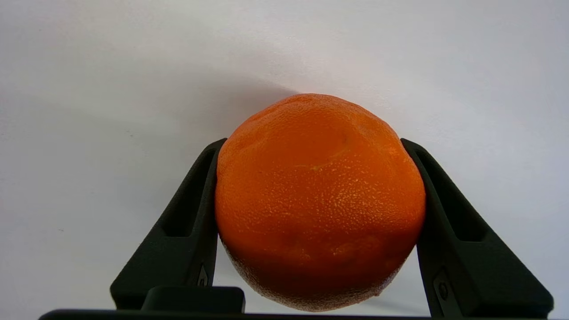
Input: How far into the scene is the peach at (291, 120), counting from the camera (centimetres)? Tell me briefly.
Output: I don't see any peach in this image.
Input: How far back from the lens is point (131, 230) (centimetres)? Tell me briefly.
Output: Measured from the camera, point (131, 230) is 16.4 centimetres away.
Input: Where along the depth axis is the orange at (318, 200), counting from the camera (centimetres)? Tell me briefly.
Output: The orange at (318, 200) appears at a camera distance of 7.5 centimetres.
